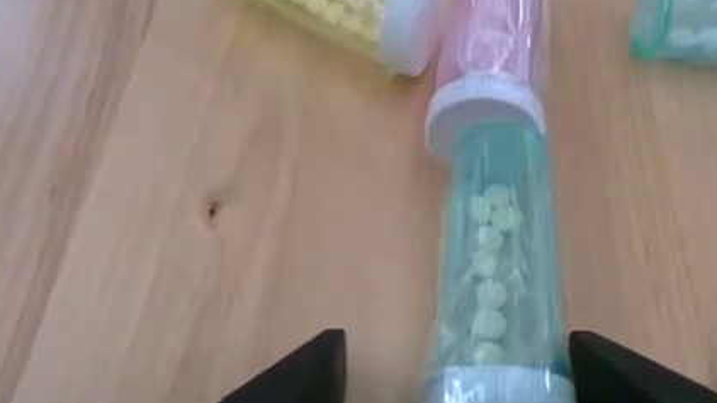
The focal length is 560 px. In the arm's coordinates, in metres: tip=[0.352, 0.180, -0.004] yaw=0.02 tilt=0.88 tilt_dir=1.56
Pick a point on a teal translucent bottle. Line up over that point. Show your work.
Teal translucent bottle: at (495, 272)
Spot straight below the gripper: (464, 363)
Offset right in the picture ≈ 0.004 m
Offset up in the picture ≈ 0.011 m
Picture right, in the arm's axes = (cos(yaw), sin(yaw)) = (cos(0.02), sin(0.02)) = (1.000, 0.020)
Picture up, in the arm's axes = (-sin(yaw), cos(yaw)) = (-0.020, 1.000)
Move = offset right · picture right + offset up · picture up = 0.004 · (1.000, 0.020) + 0.011 · (-0.020, 1.000) = (0.004, 0.011) m
Target = tip + move = (0.352, 0.180) + (0.004, 0.011) = (0.356, 0.191) m
Distance to move = √(0.004² + 0.011²) = 0.012 m
Already lined up (within 0.02 m)? 0.012 < 0.02, so yes
